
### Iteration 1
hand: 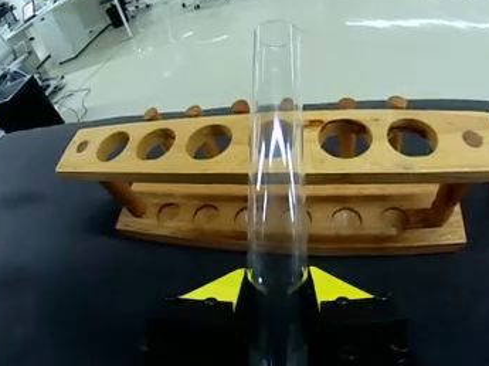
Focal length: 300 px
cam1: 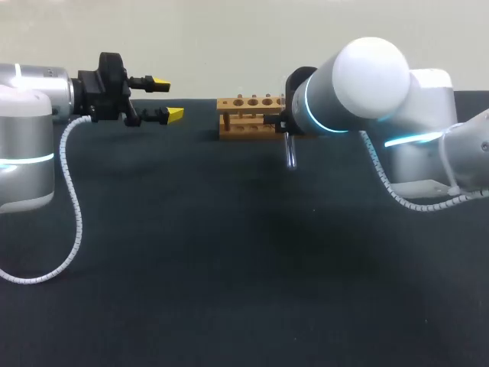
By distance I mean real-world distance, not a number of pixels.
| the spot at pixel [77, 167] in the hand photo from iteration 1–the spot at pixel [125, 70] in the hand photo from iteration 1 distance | 98.5 inches |

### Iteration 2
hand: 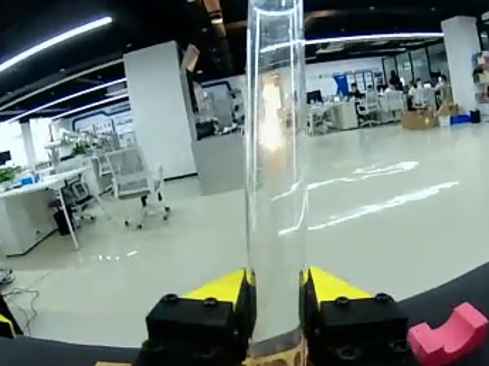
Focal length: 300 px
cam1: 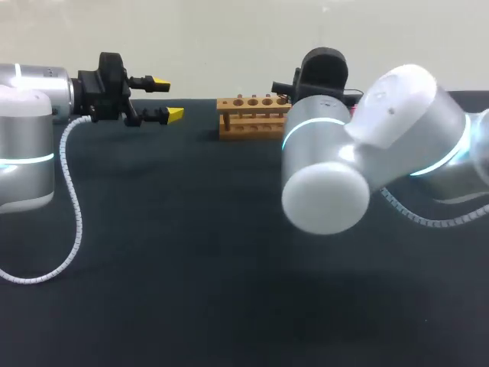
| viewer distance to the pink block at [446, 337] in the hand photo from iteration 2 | 8.7 inches |
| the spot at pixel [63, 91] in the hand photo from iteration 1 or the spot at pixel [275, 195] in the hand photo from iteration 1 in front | The spot at pixel [275, 195] in the hand photo from iteration 1 |
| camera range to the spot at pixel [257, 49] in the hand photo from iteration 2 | 3.8 inches |
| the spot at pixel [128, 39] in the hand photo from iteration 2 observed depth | 174.3 inches |
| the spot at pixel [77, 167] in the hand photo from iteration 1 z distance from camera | 6.0 inches |
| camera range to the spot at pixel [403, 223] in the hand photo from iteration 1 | 6.3 inches |
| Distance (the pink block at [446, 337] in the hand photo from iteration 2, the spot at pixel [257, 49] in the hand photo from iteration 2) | 12.2 inches |
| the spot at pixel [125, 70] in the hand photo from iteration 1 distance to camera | 89.8 inches |
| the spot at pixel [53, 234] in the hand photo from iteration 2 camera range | 134.8 inches |
